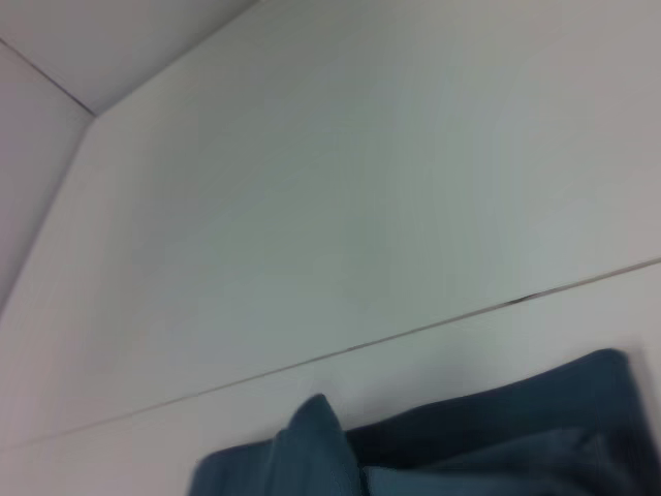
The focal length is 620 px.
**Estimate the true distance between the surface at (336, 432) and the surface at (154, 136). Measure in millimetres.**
Looks like 612 mm.

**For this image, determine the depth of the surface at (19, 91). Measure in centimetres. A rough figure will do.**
Its depth is about 94 cm.

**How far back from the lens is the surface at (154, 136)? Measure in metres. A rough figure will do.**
The camera is 0.84 m from the surface at (154, 136).

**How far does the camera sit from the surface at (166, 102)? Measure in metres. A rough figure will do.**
I'd say 0.88 m.

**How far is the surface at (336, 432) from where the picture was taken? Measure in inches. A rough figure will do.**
The depth is 13 in.

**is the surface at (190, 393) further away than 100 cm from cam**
No.

